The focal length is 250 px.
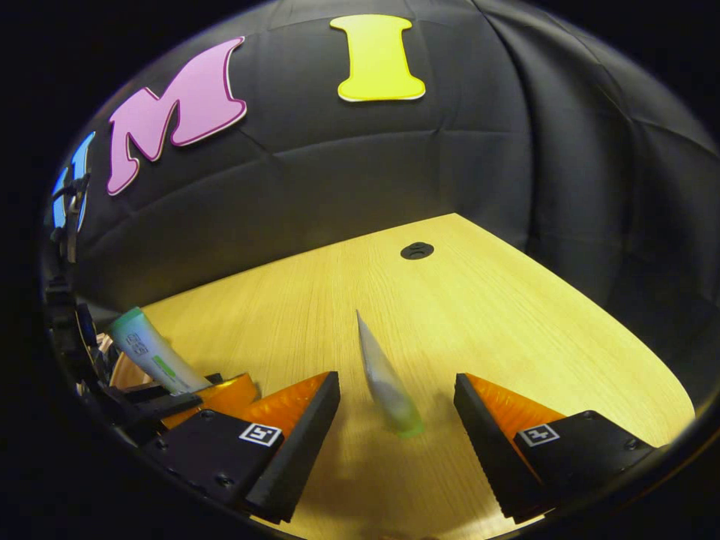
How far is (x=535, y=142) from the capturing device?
0.388 m

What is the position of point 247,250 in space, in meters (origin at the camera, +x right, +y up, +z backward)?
(-0.240, 0.046, -0.472)

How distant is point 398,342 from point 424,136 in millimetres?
409

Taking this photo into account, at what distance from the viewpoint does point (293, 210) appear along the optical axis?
0.436 m

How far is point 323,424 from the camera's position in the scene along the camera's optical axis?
0.105 m

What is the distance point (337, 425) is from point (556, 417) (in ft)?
0.515

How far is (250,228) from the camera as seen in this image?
1.447 feet

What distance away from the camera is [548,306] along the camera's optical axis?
0.192 meters

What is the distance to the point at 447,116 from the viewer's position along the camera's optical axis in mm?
360

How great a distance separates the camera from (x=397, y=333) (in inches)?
9.21

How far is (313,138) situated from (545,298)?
1.437ft

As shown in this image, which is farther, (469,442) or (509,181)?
(509,181)

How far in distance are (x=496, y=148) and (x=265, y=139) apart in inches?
18.30

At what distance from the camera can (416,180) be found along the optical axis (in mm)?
437

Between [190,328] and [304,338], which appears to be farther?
[190,328]

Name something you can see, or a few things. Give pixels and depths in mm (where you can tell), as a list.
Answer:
- slim tube (385,379)
- wooden table (512,315): 201 mm

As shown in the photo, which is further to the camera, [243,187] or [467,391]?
[243,187]

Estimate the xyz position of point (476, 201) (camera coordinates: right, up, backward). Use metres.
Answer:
(0.257, 0.179, -0.478)
